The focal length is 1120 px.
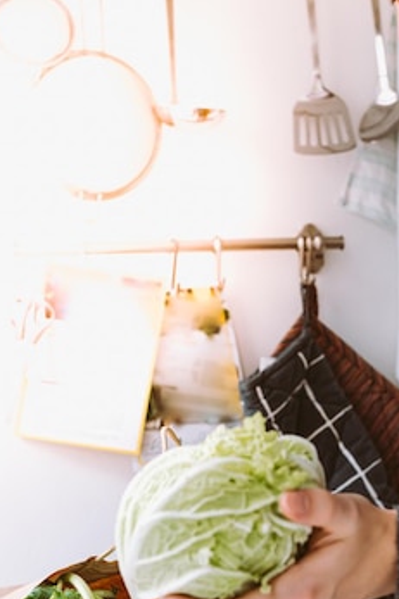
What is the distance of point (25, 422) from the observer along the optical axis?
1.93m

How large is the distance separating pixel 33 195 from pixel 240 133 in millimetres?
396

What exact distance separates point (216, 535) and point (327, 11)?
4.98 ft

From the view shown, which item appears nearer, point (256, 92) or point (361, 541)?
point (361, 541)

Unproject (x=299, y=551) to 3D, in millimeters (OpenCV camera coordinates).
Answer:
(71, 179, 787)

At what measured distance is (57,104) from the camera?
6.24 feet

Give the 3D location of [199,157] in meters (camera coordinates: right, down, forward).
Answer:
(0.00, -0.26, 2.04)

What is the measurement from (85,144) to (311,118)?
0.42 metres

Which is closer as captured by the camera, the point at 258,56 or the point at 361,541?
the point at 361,541

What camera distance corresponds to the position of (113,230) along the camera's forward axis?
2.00 m

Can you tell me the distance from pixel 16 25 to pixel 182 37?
30cm

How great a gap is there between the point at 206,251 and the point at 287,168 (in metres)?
0.23

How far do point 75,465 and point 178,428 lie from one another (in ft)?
0.63

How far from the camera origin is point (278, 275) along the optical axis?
81.5 inches

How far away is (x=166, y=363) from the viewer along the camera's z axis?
1977mm

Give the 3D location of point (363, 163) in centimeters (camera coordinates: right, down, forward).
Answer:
(30, -25, 205)

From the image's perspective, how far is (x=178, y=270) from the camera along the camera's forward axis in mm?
2027

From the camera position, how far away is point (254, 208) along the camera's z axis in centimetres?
207

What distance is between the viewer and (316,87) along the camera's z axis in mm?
2046

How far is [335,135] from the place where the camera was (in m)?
2.03
